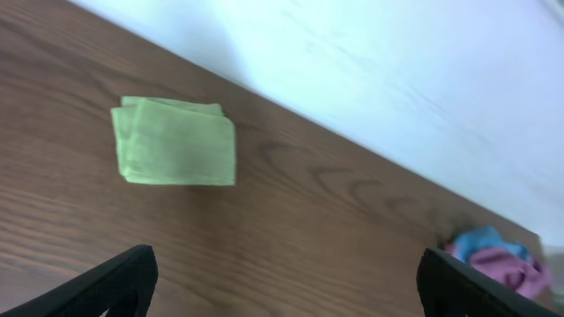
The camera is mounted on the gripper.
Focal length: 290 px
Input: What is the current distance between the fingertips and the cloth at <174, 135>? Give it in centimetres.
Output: Close to 33.1 centimetres.
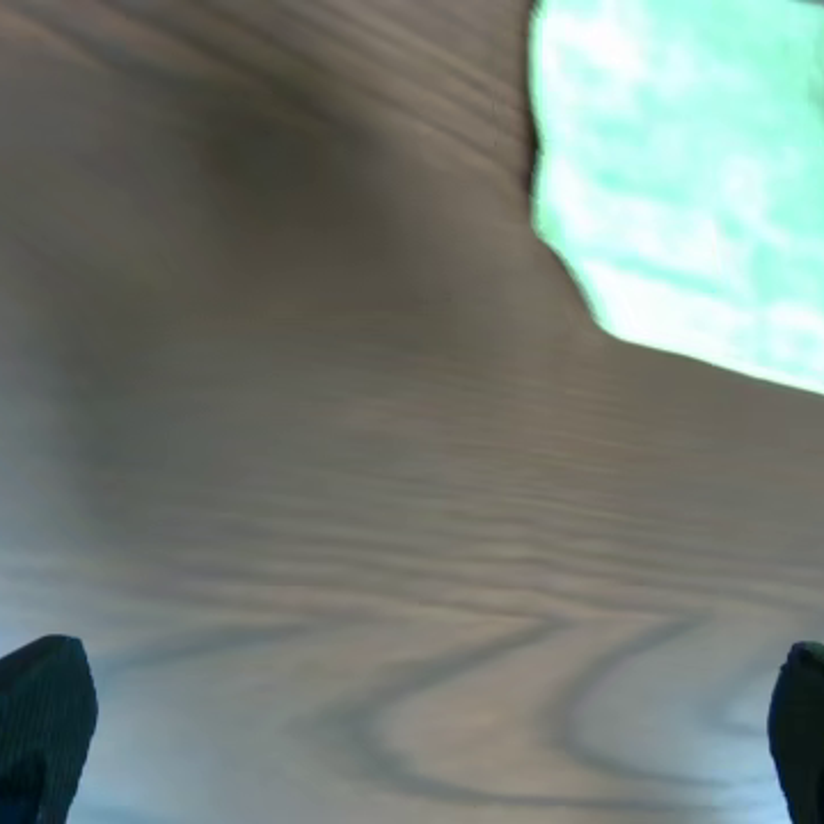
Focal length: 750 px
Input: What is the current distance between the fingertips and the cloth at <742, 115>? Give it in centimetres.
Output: Close to 39.6 centimetres.
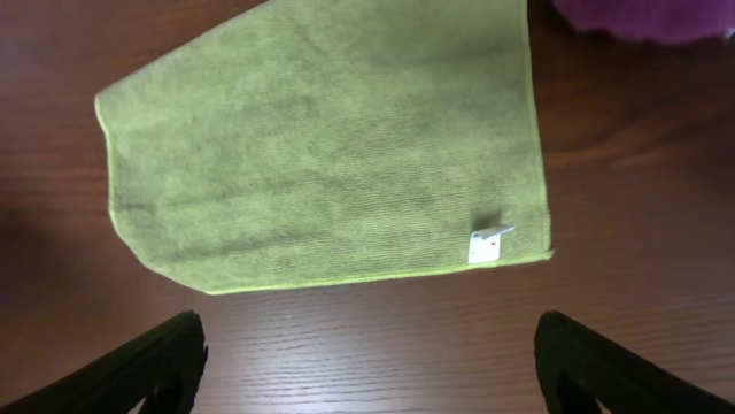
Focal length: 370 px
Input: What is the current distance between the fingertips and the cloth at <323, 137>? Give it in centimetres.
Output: Close to 19.5 centimetres.
